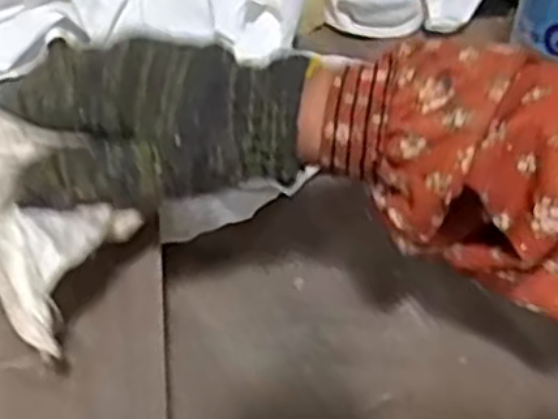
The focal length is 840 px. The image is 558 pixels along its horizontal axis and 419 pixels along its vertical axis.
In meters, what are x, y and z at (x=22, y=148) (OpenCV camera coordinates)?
(-0.107, -0.026, 0.346)

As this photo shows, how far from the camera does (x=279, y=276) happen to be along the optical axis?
49.8cm

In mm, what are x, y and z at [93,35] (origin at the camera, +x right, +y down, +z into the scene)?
(-135, -126, 596)

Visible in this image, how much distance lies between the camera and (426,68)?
34.7cm

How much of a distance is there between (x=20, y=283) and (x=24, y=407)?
0.191 ft

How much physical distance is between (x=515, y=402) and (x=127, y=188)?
23.7 centimetres

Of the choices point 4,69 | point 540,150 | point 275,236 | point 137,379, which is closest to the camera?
point 540,150

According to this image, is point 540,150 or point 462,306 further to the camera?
point 462,306

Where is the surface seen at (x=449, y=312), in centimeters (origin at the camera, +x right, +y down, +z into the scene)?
(9.5, 5.7, 48.6)

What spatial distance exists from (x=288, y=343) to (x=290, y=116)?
0.15 meters

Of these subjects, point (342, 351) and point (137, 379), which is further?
point (342, 351)

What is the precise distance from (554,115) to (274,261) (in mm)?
212

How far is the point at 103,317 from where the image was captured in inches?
15.47

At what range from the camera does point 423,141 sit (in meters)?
0.34

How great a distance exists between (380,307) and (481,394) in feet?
0.23

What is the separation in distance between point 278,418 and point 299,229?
0.381ft

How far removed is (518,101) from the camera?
0.34 metres

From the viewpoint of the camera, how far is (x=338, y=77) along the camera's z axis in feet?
1.20

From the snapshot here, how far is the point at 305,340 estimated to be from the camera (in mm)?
469

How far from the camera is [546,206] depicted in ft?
1.10

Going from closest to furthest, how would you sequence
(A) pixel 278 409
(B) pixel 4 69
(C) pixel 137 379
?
1. (C) pixel 137 379
2. (A) pixel 278 409
3. (B) pixel 4 69

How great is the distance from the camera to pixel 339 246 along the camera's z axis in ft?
1.67
